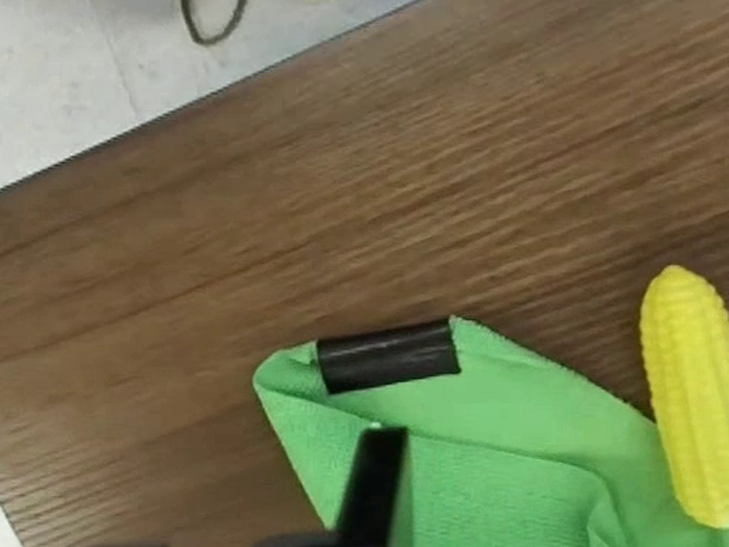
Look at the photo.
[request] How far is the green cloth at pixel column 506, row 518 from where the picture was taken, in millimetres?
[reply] 380 mm
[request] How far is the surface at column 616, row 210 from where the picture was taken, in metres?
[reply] 0.357 m
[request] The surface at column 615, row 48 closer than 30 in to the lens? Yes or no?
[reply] yes
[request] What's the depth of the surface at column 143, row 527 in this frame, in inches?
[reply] 16.4 in
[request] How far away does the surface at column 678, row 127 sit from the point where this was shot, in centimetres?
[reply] 34.7 cm
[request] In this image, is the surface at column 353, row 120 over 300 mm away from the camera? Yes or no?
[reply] yes
